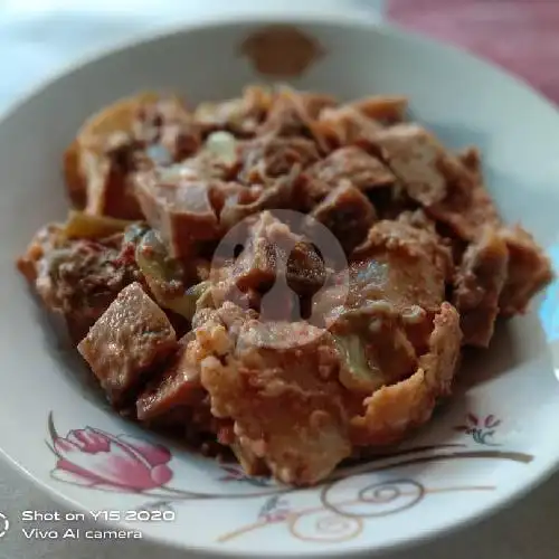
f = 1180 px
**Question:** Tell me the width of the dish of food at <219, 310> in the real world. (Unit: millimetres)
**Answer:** The real width of the dish of food at <219, 310> is roughly 151 mm.

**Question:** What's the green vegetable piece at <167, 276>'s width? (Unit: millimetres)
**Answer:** The breadth of the green vegetable piece at <167, 276> is about 11 mm.

